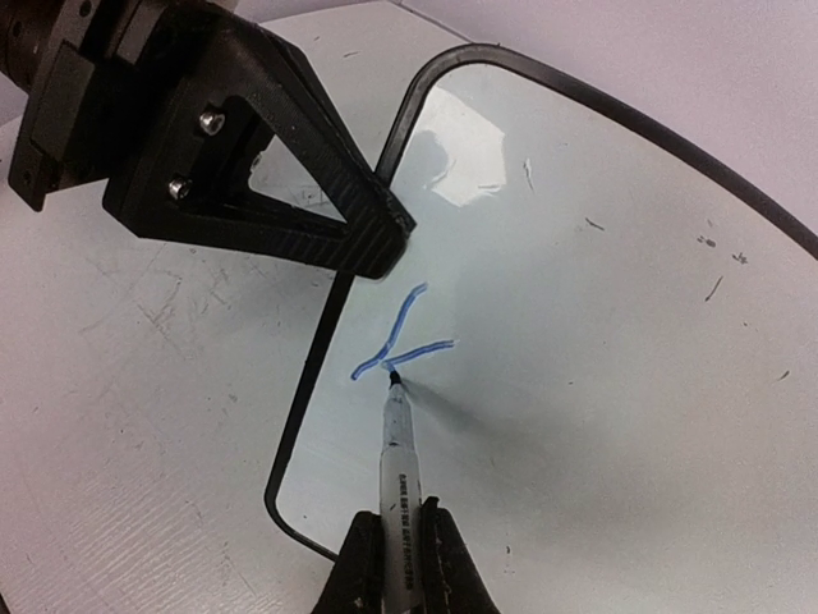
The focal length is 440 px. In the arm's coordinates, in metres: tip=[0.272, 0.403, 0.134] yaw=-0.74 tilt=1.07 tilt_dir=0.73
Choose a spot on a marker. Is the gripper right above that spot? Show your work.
Marker: at (399, 457)
Going straight down, the gripper lands at: (409, 531)
Offset right in the picture ≈ -0.003 m
Offset up in the picture ≈ 0.016 m
Picture right, in the arm's axes = (cos(yaw), sin(yaw)) = (cos(-0.74), sin(-0.74)) = (0.738, -0.674)
Picture up, in the arm's axes = (-sin(yaw), cos(yaw)) = (0.674, 0.738)
Move = offset right · picture right + offset up · picture up = -0.003 · (0.738, -0.674) + 0.016 · (0.674, 0.738) = (0.009, 0.014) m
Goal = tip + move = (0.272, 0.403) + (0.009, 0.014) = (0.281, 0.417) m
Distance to move = √(0.009² + 0.014²) = 0.017 m
Lined up (within 0.02 m)? 0.017 < 0.02, so yes
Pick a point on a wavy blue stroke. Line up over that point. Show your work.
Wavy blue stroke: at (422, 288)
Going straight down, the gripper lands at: (409, 531)
Offset right in the picture ≈ 0.003 m
Offset up in the picture ≈ 0.062 m
Picture right, in the arm's axes = (cos(yaw), sin(yaw)) = (cos(-0.74), sin(-0.74)) = (0.738, -0.674)
Picture up, in the arm's axes = (-sin(yaw), cos(yaw)) = (0.674, 0.738)
Move = offset right · picture right + offset up · picture up = 0.003 · (0.738, -0.674) + 0.062 · (0.674, 0.738) = (0.044, 0.044) m
Goal = tip + move = (0.272, 0.403) + (0.044, 0.044) = (0.316, 0.447) m
Distance to move = √(0.044² + 0.044²) = 0.062 m
Already lined up (within 0.02 m)? 0.062 ≥ 0.02, so no
